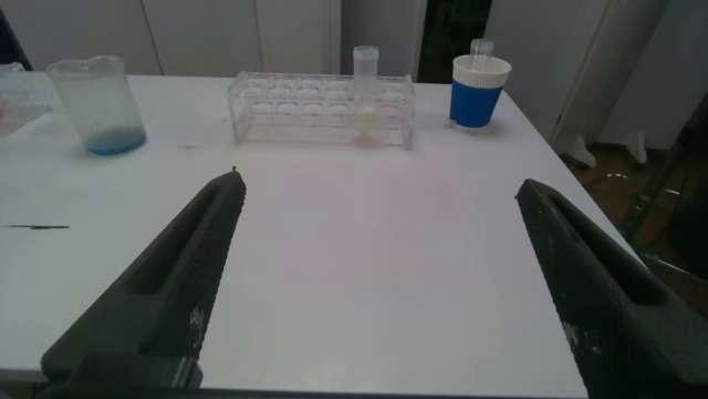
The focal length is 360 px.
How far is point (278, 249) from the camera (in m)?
0.341
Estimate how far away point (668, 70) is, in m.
1.593
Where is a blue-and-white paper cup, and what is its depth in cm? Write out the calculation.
Pixel: (478, 84)
Edges: (451, 90), (498, 94)
Size in pixels = sqrt((498 - 451)^2 + (94 - 90)^2) = 47 px
Physical size: about 6.4 cm
Depth = focal length * physical size / size in pixels = 360 * 6.4 / 47 = 49.0 cm
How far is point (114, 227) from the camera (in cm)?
35.9
